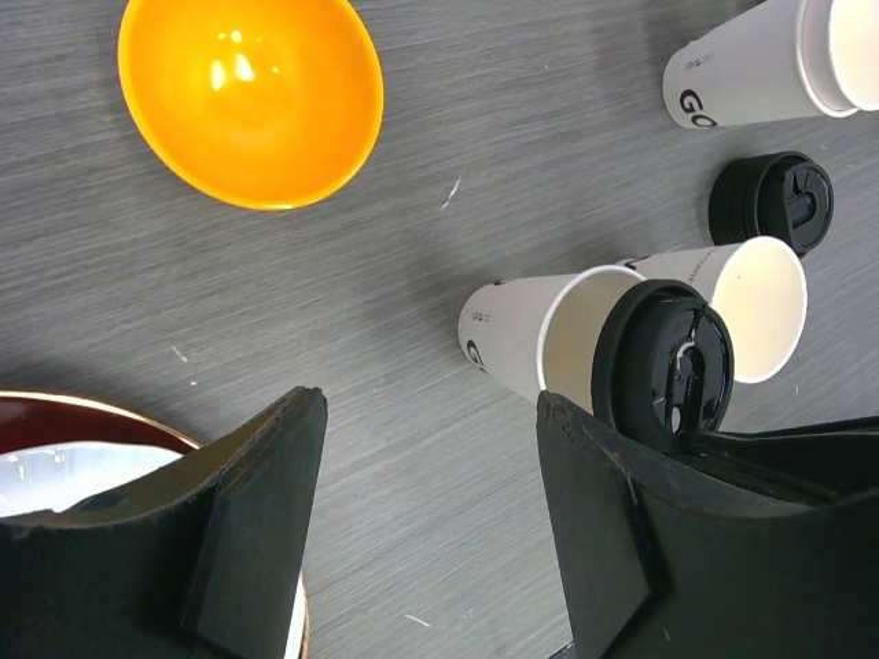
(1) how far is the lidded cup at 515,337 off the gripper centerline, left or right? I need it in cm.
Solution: 4.3 cm right, roughly.
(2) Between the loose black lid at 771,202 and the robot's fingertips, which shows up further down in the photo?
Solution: In the photo, the robot's fingertips appear further down.
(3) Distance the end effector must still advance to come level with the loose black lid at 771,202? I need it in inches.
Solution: 9.8 in along the approach axis.
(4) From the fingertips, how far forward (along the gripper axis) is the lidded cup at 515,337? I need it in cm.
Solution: It's 9.4 cm.
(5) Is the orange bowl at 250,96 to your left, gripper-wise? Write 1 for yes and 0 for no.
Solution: 1
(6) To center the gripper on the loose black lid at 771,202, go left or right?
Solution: Right for the loose black lid at 771,202.
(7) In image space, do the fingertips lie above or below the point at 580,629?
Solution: The fingertips appear above the point at 580,629 in the picture.
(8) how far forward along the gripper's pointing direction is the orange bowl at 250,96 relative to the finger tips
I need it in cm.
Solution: The orange bowl at 250,96: 18.5 cm.
